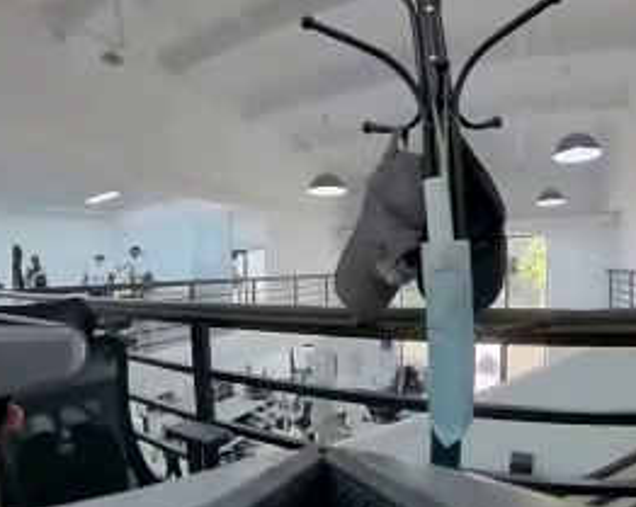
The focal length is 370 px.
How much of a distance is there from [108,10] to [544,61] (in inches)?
182.98

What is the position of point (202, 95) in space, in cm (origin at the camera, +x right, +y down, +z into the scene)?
(-159.5, -220.7, 481.7)

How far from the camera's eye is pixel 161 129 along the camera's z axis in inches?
188.64

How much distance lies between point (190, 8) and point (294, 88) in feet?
5.83

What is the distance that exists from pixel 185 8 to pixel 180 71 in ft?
3.48

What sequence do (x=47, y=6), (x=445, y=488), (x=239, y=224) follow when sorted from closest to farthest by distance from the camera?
(x=445, y=488), (x=47, y=6), (x=239, y=224)

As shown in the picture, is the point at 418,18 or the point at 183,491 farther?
the point at 418,18

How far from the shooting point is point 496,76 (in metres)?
4.03

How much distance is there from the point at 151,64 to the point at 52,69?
1.14 meters

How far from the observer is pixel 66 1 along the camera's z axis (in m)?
2.64

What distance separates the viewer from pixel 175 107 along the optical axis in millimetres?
4809

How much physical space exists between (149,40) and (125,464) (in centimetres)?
404.1

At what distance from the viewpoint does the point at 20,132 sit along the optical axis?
12.154 feet

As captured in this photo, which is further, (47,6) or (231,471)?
(47,6)

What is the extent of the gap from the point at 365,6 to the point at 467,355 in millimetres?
3915

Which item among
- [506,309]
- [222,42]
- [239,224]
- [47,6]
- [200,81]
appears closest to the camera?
[506,309]

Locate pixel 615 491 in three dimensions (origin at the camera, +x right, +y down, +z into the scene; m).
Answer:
(0.694, 0.542, 0.608)

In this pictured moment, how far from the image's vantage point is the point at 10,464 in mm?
757

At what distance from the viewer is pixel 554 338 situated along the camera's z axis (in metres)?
0.69

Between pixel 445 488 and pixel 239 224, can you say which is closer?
pixel 445 488

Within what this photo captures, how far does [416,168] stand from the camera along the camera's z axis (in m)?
0.54

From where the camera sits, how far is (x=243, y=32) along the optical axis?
362.5 cm

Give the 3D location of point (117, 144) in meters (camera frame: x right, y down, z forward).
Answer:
(-2.638, -1.471, 4.453)
